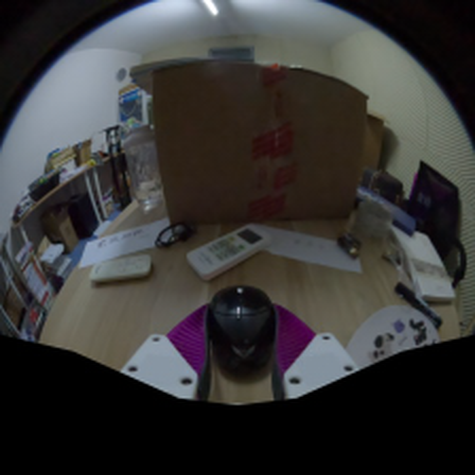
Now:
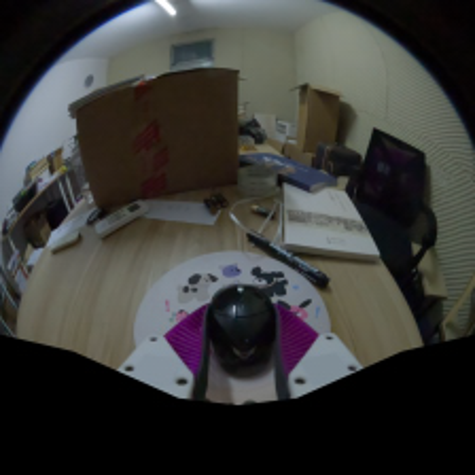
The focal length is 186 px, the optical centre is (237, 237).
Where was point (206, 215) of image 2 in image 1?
[346, 258]
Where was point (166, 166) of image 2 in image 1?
[289, 186]
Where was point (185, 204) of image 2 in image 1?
[314, 240]
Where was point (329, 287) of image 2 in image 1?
[440, 328]
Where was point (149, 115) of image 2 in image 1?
[282, 113]
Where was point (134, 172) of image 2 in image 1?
[245, 185]
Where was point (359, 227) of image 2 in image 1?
[445, 274]
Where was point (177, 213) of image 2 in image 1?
[312, 252]
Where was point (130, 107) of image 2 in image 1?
[256, 91]
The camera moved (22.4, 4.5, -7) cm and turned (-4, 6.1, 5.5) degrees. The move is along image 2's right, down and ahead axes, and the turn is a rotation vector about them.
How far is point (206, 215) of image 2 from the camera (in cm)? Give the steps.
Match in image 1: (346, 258)
Lens distortion: too large to triangulate
Depth: about 37.2 cm
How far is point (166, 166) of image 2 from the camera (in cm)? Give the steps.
Match in image 1: (289, 186)
Lens distortion: too large to triangulate
Depth: about 40.4 cm
